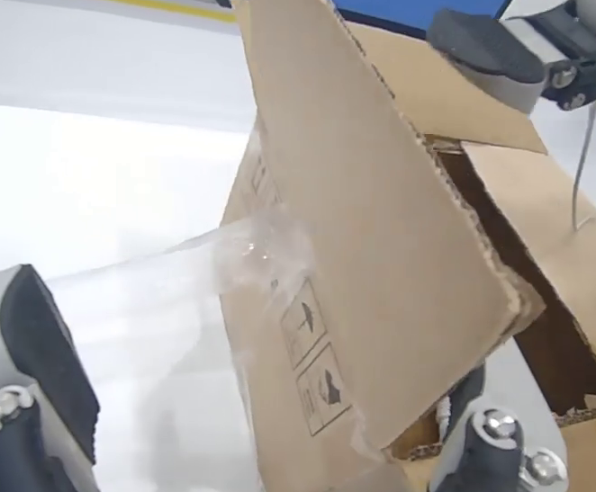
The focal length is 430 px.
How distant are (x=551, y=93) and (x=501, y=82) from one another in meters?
0.031

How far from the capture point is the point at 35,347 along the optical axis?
88mm

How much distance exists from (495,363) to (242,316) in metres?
0.239

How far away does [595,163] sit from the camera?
8.904ft

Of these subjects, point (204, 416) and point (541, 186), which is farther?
point (541, 186)

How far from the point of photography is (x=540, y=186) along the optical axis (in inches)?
15.21

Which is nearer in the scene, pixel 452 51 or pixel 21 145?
pixel 452 51

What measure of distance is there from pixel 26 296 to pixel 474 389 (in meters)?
0.106

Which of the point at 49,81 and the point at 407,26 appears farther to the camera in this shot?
the point at 407,26

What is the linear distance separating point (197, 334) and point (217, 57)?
6.079ft

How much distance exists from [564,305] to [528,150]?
171 millimetres

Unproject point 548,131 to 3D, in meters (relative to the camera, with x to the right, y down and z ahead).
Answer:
(1.499, -0.684, 2.746)

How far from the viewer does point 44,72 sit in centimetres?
147.6

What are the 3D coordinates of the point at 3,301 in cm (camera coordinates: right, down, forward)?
(-6.5, 1.2, 8.7)

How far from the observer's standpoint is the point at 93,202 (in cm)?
39.8

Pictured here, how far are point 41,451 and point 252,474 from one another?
25.9cm

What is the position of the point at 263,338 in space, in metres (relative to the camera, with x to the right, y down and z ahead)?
(-0.022, 0.061, 0.282)

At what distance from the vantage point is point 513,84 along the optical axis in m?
0.171

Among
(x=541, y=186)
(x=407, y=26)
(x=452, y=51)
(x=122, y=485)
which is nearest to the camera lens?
(x=452, y=51)

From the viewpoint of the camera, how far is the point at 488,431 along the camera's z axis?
8.2 centimetres

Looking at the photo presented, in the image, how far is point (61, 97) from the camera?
1421mm

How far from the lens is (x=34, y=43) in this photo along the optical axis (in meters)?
1.562

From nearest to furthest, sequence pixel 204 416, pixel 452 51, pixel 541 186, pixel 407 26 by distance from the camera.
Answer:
1. pixel 452 51
2. pixel 204 416
3. pixel 541 186
4. pixel 407 26
